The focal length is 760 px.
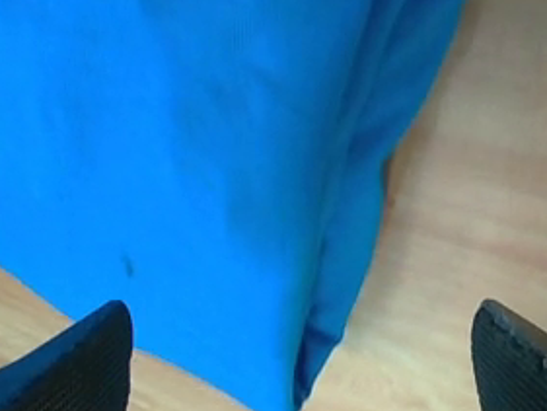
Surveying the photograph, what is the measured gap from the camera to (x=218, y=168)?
0.514 ft

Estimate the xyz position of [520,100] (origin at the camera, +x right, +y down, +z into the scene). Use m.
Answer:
(0.051, -0.022, 0.153)

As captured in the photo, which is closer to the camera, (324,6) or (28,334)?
(324,6)

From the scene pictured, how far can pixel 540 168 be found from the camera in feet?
0.53

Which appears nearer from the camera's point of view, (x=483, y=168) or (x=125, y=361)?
(x=125, y=361)

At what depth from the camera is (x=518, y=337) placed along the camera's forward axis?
118 millimetres

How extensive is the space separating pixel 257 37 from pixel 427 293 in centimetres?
10.7

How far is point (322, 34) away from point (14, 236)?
0.494 ft

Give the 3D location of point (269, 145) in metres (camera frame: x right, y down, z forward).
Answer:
(-0.001, -0.011, 0.142)

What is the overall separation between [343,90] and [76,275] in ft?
0.42

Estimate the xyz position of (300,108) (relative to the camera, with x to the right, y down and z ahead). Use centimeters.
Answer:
(0.5, -1.7, 13.2)

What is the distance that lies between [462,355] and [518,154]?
0.08 meters

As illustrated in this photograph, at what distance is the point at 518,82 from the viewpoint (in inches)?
5.91

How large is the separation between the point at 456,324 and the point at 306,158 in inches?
3.69

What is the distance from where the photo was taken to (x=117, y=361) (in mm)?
138

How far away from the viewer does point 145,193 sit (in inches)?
7.10

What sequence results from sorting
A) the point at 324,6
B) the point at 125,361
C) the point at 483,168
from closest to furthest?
the point at 324,6
the point at 125,361
the point at 483,168

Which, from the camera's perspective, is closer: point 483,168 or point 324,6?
point 324,6

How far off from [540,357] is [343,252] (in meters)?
0.08

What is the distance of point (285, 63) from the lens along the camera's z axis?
0.416 ft

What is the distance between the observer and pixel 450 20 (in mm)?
133

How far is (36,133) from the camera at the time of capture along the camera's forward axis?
19.2cm

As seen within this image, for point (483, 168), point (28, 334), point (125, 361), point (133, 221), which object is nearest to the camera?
point (125, 361)
